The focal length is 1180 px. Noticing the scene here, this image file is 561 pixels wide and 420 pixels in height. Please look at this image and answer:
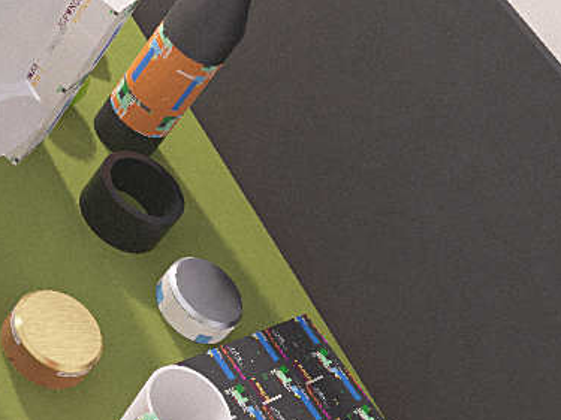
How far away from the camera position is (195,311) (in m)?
1.113

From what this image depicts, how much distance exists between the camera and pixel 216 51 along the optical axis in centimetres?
117.3

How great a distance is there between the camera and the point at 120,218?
1135 millimetres

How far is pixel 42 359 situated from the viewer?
965mm

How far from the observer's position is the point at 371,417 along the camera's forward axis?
1176 millimetres

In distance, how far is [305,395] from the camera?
113.9cm

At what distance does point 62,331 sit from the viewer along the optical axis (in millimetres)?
995

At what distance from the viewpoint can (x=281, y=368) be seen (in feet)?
3.753

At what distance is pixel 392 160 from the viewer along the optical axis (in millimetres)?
1255
